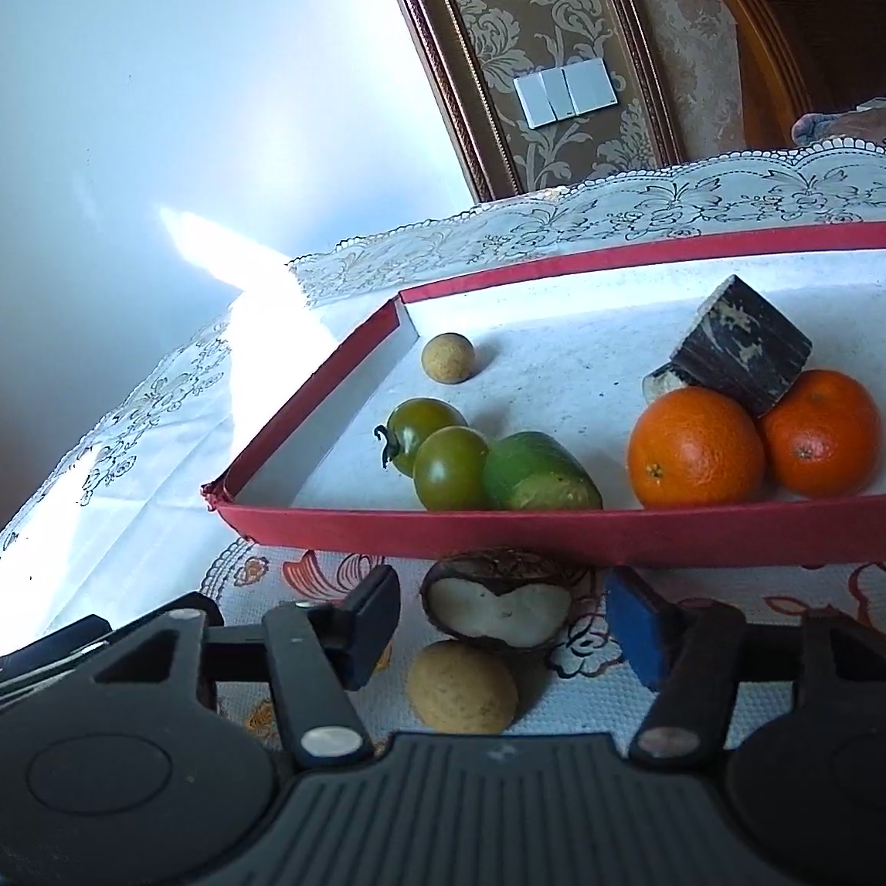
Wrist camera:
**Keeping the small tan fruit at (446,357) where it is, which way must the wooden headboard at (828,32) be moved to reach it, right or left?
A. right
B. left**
B

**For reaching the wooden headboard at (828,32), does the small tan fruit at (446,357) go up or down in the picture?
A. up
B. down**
A

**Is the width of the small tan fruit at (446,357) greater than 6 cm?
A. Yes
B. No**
B

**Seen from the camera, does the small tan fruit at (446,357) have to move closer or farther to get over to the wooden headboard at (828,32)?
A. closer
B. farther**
B

